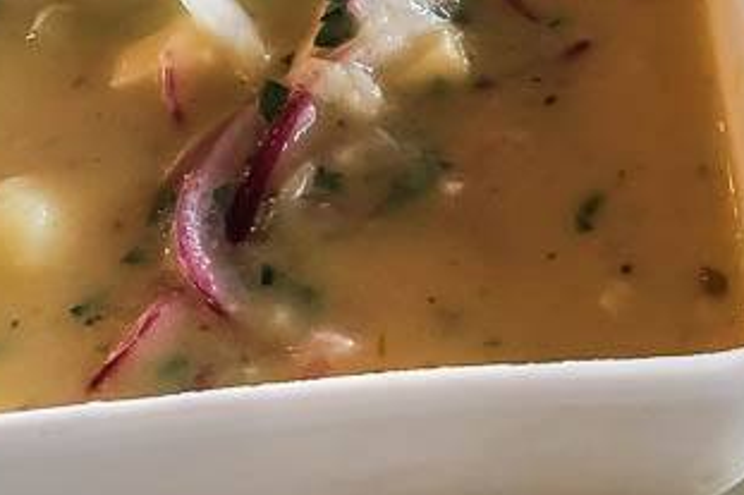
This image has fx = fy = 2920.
what is distance of the red onion slice @ column 206, row 214 to the camera
Use cm.
=> It's 36.0 centimetres away.
Any idea how wide the red onion slice @ column 206, row 214 is? Use cm.
=> 0.6 centimetres
